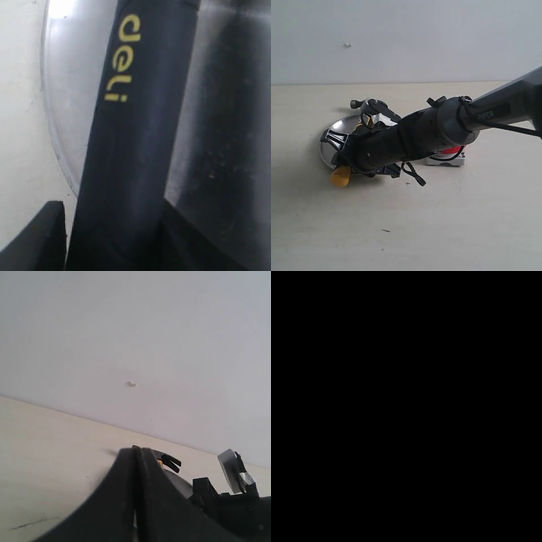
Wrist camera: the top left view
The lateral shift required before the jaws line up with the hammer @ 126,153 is 5 mm right.
